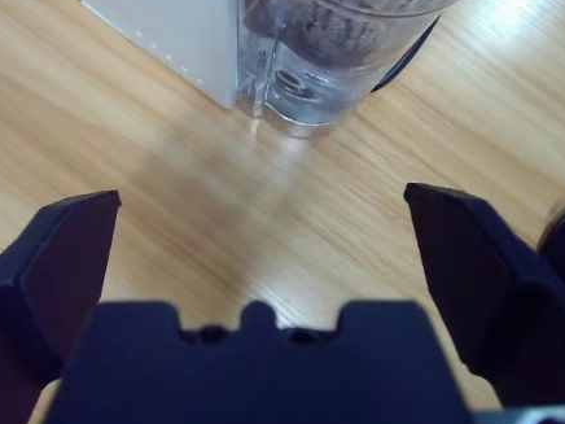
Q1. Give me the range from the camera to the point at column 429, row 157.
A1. About 10.8 inches from the camera.

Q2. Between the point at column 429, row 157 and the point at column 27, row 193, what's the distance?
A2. Close to 10.7 inches.

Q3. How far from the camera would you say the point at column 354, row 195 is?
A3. 10.5 inches or so.

